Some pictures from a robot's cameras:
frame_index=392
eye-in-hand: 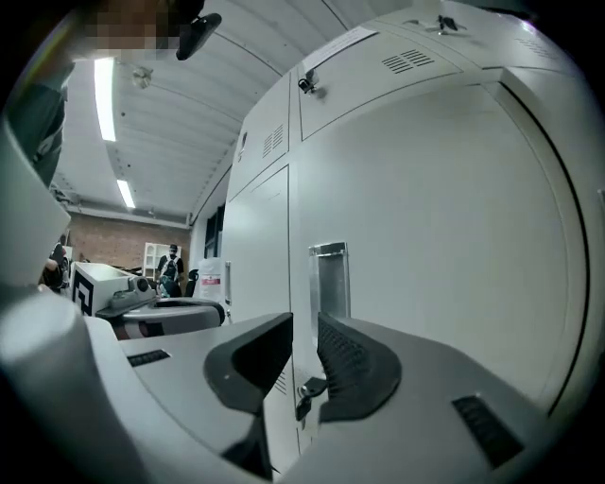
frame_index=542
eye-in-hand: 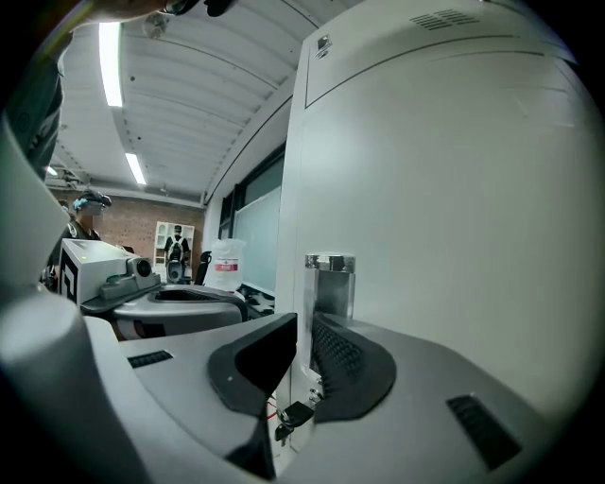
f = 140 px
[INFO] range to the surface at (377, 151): 8 cm
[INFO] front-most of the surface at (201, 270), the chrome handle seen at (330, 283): The chrome handle seen at (330, 283)
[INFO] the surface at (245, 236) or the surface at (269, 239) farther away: The surface at (245, 236)
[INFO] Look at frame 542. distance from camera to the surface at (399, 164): 7 cm
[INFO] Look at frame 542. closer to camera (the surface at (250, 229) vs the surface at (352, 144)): The surface at (352, 144)
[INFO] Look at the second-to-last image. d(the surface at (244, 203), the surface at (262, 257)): 15 cm
